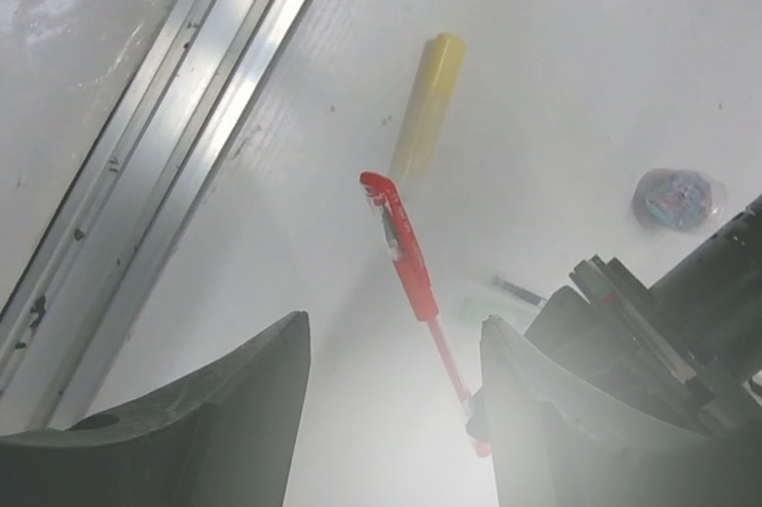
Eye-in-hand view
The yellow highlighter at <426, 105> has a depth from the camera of 383 millimetres.
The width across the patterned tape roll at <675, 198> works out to 54 millimetres.
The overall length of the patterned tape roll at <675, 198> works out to 77 millimetres.
